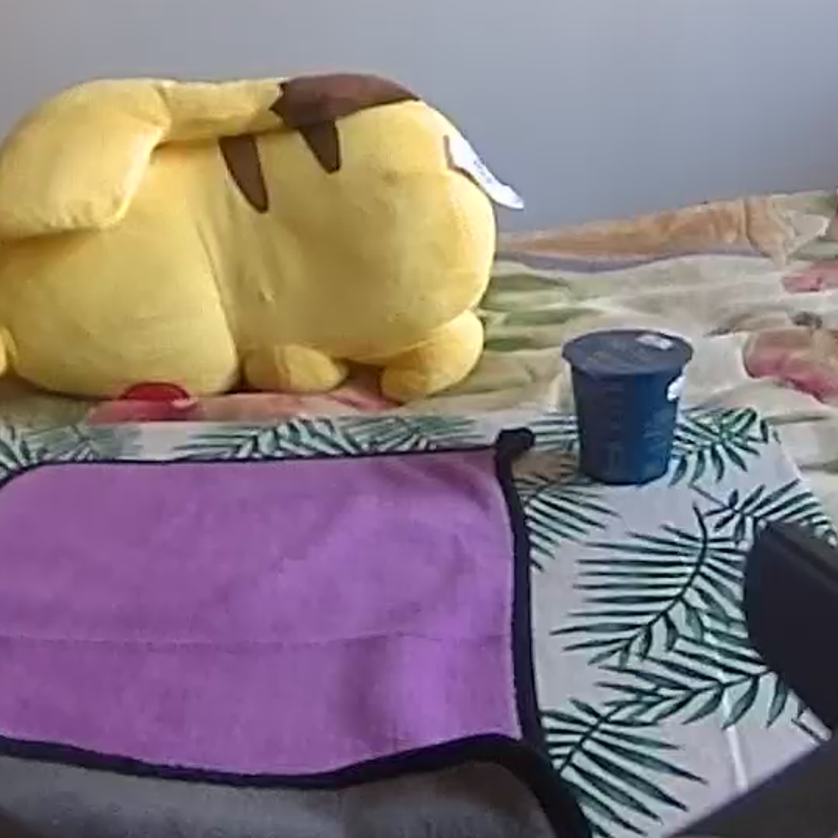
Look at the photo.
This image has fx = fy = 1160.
Trading the positions of the yellow plush toy at <158, 231> and the dark blue cup at <625, 377>, which of them, the yellow plush toy at <158, 231> or the dark blue cup at <625, 377>, moves to the right?
the yellow plush toy
Someone sharing the camera's viewpoint is told to glance toward the dark blue cup at <625, 377>. With 12 o'clock straight ahead, should they glance nearer 3 o'clock or 9 o'clock?
3 o'clock
